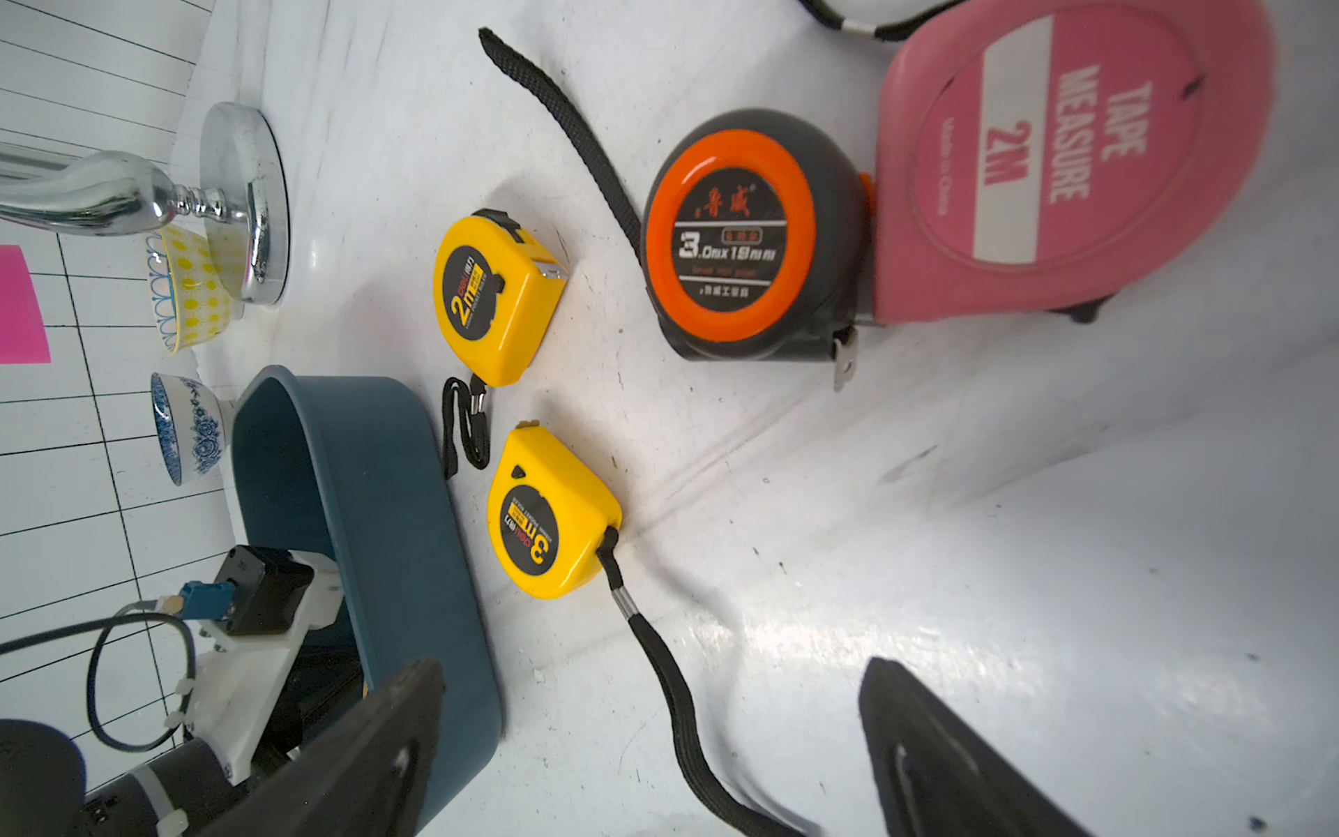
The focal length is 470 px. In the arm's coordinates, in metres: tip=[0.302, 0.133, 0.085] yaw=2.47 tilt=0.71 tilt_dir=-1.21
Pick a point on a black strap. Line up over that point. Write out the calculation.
Black strap: pixel (673, 695)
Where the gripper would land: (786, 563)
Error right in the image ≈ -0.029 m
Error up in the image ≈ -0.044 m
Image right, in the arm's axes = (cos(yaw), sin(yaw)) = (cos(2.47), sin(2.47)) = (-0.783, 0.622)
Image up, in the arm's axes = (-sin(yaw), cos(yaw)) = (-0.622, -0.783)
Move = error right * image right + error up * image up = -0.029 * (-0.783, 0.622) + (-0.044) * (-0.622, -0.783) = (0.050, 0.016) m
Target = tip + move = (0.302, 0.133) + (0.050, 0.016) = (0.352, 0.149) m
Distance to move = sqrt(0.050^2 + 0.016^2) = 0.052 m
Lined up to begin with (within 0.02 m)? 0.052 >= 0.02, so no
